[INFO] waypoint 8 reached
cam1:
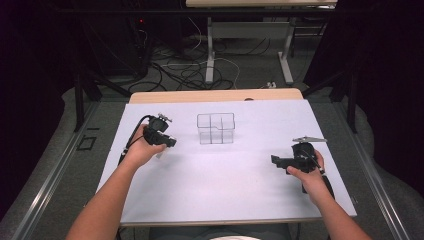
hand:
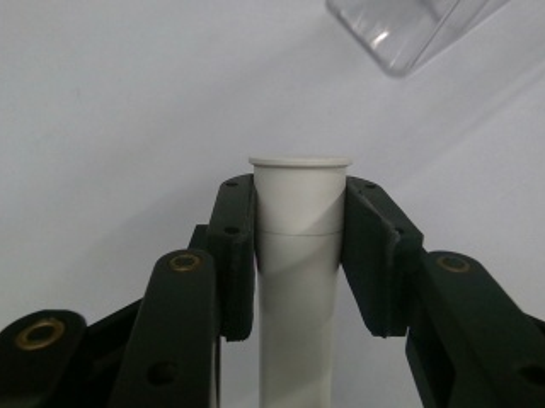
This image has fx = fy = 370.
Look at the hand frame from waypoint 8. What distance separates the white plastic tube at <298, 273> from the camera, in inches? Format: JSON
{"estimate_in": 3.7}
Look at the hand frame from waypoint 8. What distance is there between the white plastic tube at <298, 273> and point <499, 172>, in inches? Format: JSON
{"estimate_in": 5.3}
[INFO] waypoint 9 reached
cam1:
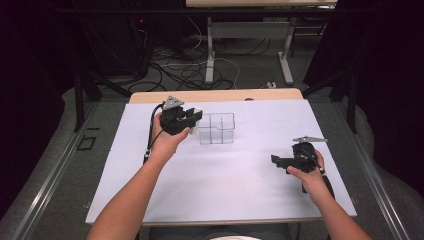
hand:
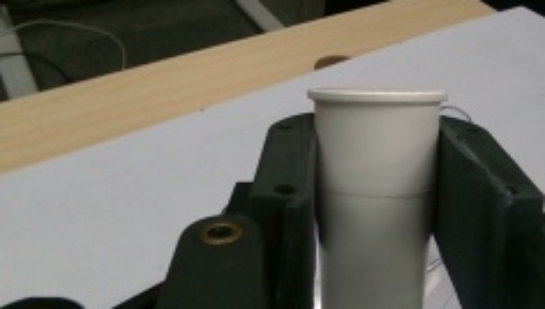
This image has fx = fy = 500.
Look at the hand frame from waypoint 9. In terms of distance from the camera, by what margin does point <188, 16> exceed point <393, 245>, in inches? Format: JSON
{"estimate_in": 62.1}
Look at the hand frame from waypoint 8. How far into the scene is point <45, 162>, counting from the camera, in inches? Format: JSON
{"estimate_in": 6.9}
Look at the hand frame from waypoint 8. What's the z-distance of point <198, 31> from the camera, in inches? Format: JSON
{"estimate_in": 7.5}
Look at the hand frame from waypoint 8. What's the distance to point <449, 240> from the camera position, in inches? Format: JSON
{"estimate_in": 6.7}
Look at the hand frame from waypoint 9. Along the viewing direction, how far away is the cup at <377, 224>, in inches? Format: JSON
{"estimate_in": 3.6}
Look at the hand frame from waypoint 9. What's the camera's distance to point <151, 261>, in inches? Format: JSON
{"estimate_in": 11.3}
